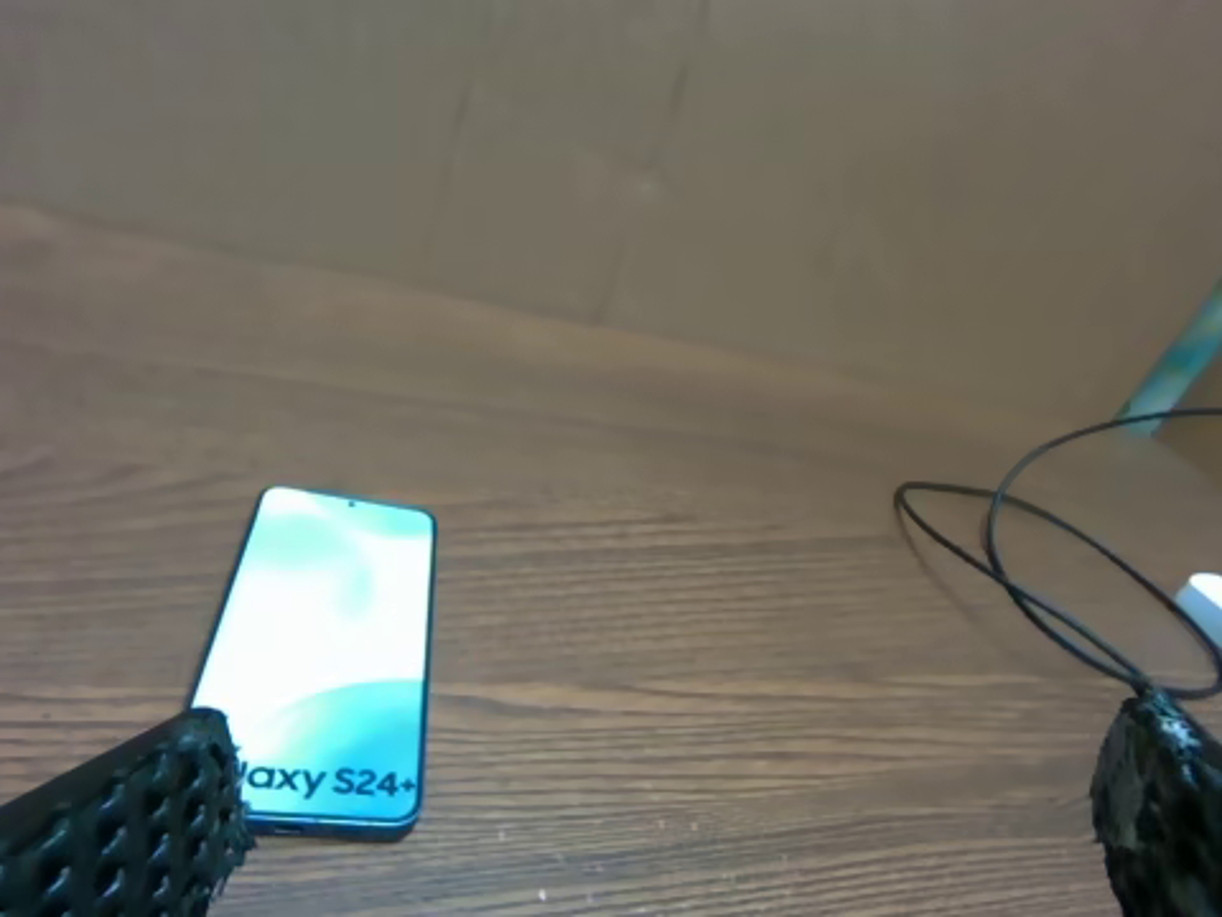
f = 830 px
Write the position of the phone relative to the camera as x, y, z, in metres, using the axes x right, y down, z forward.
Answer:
[-0.113, 0.070, 0.285]
